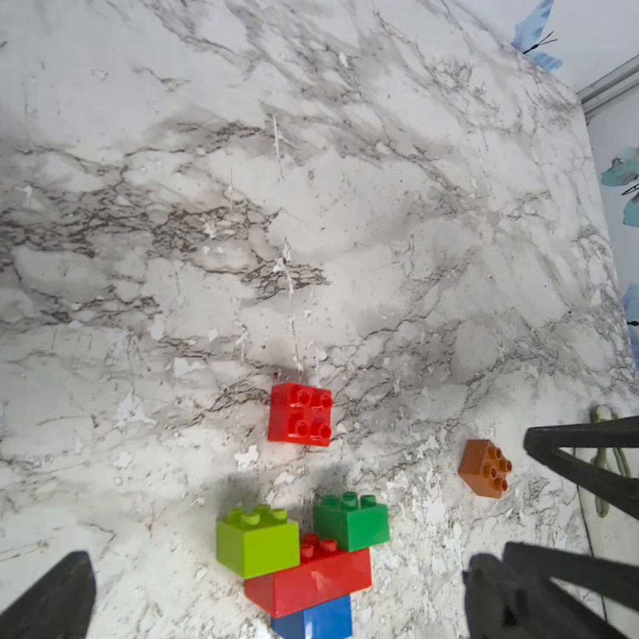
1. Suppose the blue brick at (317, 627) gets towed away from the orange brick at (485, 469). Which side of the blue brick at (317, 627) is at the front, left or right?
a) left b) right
a)
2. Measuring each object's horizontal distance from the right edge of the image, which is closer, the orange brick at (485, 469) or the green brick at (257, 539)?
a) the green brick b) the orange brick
b)
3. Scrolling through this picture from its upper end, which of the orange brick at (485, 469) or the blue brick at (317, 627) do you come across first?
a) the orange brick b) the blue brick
a)
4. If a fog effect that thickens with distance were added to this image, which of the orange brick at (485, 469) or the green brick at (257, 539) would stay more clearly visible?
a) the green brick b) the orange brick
a)
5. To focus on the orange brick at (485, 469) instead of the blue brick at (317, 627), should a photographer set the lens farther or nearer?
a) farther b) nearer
a)
